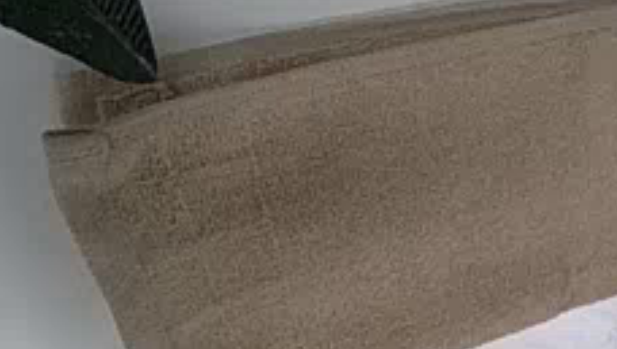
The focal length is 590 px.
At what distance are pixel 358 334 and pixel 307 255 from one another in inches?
1.85

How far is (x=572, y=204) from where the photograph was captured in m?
0.28

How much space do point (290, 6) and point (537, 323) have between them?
0.648ft

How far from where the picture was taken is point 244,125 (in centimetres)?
22.4

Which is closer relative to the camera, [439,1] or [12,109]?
[12,109]

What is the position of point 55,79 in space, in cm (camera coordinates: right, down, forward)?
(-8.6, -3.2, 22.1)

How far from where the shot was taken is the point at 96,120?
223 mm

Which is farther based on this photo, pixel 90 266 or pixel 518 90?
pixel 518 90

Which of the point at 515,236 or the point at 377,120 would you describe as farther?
the point at 515,236

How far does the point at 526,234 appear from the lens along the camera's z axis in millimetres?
274

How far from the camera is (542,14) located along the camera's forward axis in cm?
25.3

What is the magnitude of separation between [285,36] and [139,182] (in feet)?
0.26

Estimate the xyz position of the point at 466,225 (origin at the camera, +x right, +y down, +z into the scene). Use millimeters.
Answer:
(73, 24, 264)

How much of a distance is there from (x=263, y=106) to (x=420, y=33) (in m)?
0.07

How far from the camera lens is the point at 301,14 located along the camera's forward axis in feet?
0.79

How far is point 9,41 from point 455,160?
0.18m

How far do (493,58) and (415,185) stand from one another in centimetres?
6.4

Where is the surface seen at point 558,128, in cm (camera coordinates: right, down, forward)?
(11.9, -2.2, 26.8)

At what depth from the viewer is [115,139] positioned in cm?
21.4

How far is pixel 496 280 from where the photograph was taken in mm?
276

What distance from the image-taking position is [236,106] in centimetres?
22.2
